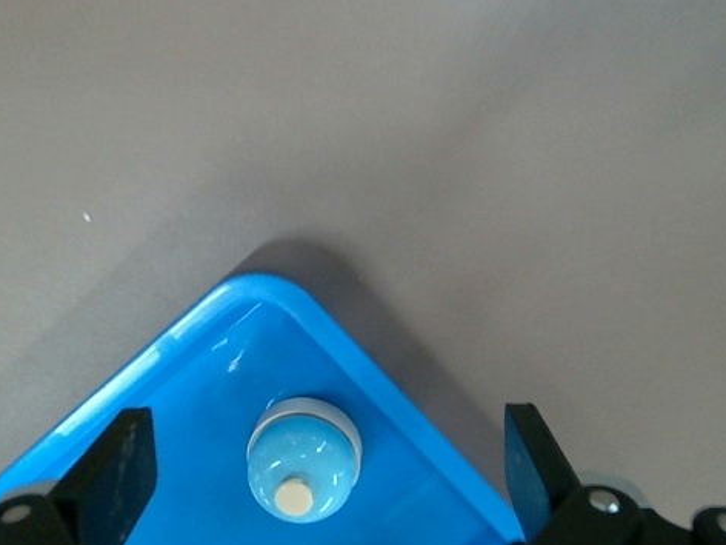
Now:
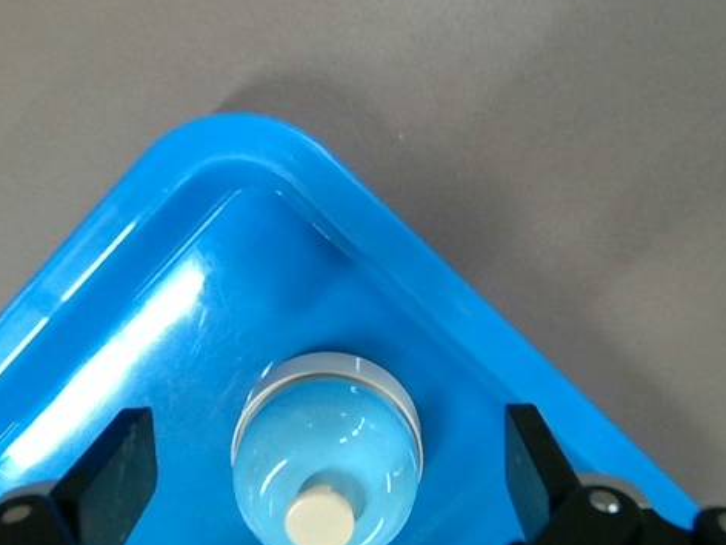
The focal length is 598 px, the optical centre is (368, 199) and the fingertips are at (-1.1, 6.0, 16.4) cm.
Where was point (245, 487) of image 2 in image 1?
[253, 473]
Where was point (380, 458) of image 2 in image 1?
[331, 465]
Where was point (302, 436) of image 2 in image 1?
[288, 449]
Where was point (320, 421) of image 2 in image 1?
[300, 441]
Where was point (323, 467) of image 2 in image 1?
[298, 468]
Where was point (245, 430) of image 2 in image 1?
[256, 440]
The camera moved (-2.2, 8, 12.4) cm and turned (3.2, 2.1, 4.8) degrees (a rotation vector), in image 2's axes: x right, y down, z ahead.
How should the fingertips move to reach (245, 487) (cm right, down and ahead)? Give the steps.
Match in image 1: (253, 473)
Lens distortion: small
Without the rotation = (253, 473) rotated by (-3.2, -2.1, -4.8) degrees = (252, 527)
Disparity in y = 527 - 487 = 40 px
Pixels from centre = 527 - 199 = 328 px
Depth = (focal length × move down - pixels from centre × move ahead) / disparity = (598 × 8 - 328 × 12.4) / 40 = (4784 - 4067.2) / 40 = 716.8 / 40 = 17.9 cm
Right of the camera = (x - centre x) × depth / focal length = (245 - 368) × 17.9 / 598 = -3.7 cm
Down from the camera = (y - centre y) × depth / focal length = (487 - 199) × 17.9 / 598 = 8.6 cm
From the fingertips = (right, down, depth) - fingertips = (-3.7, 8.6, 17.9) - (-1.1, 6.0, 16.4) = (-2.6, 2.6, 1.5) cm
Between the fingers? no
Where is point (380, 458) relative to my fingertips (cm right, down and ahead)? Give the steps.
Match in image 1: (331, 465)
Lens distortion: small
Without the rotation = (331, 465) rotated by (-3.2, -2.1, -4.8) degrees = (332, 510)
Disparity in y = 510 - 458 = 52 px
Pixels from centre = 510 - 199 = 311 px
Depth = (focal length × move down - pixels from centre × move ahead) / disparity = (598 × 8 - 311 × 12.4) / 52 = (4784 - 3856.4) / 52 = 927.6 / 52 = 17.8 cm
Right of the camera = (x - centre x) × depth / focal length = (380 - 368) × 17.8 / 598 = 0.4 cm
Down from the camera = (y - centre y) × depth / focal length = (458 - 199) × 17.8 / 598 = 7.7 cm
From the fingertips = (right, down, depth) - fingertips = (0.4, 7.7, 17.8) - (-1.1, 6.0, 16.4) = (1.5, 1.7, 1.4) cm
Between the fingers? no
